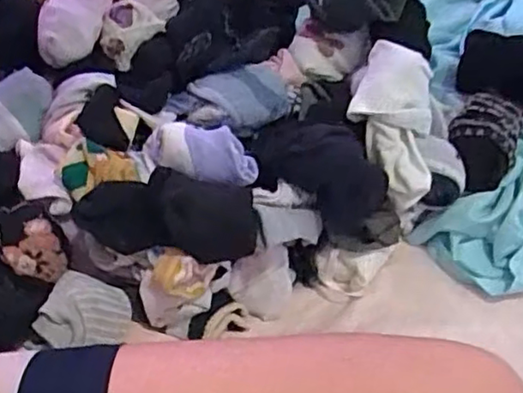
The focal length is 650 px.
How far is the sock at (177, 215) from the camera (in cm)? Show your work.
Edge pixels: (73, 205), (261, 227)
Actual span ~ 15.0 cm
Apparent span = sqrt((261 - 73)**2 + (227 - 205)**2) = 189 px
Depth = focal length * actual span / apparent span = 650 * 15.0 / 189 = 51.6 cm
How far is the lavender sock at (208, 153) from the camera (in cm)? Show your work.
Edge pixels: (143, 150), (257, 165)
Actual span ~ 9.5 cm
Apparent span = sqrt((257 - 143)**2 + (165 - 150)**2) = 115 px
Depth = focal length * actual span / apparent span = 650 * 9.5 / 115 = 53.7 cm
